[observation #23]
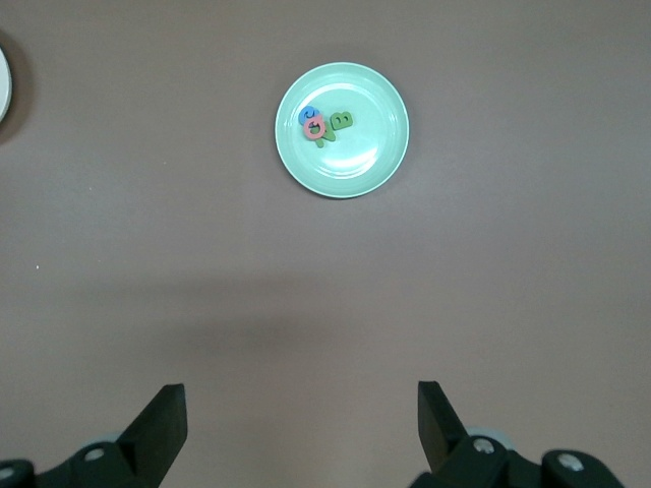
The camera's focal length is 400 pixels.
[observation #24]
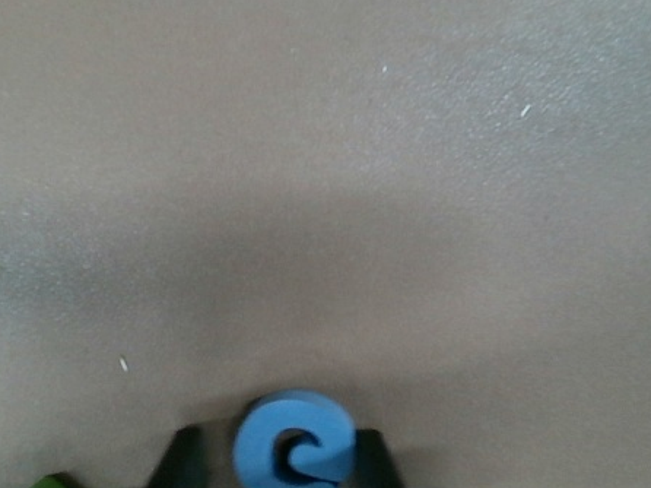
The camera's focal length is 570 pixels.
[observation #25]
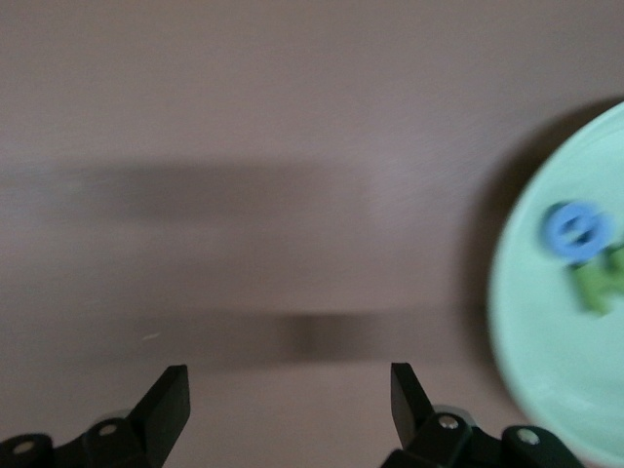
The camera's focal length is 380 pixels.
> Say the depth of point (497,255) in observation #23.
614 mm, roughly.
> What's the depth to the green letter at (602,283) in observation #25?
Approximately 197 mm.
